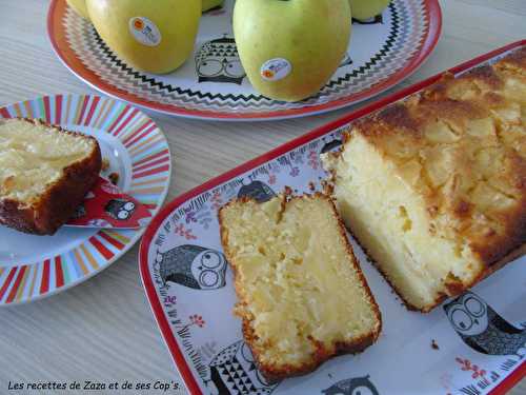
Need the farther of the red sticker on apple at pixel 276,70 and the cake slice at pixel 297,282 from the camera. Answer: red sticker on apple
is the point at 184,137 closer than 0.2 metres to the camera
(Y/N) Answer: N
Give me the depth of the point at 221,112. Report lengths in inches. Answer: 17.9
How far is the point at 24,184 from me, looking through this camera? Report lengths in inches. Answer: 15.2
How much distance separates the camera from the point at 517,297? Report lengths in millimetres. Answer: 375
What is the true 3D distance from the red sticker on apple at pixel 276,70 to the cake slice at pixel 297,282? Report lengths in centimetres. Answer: 14.8
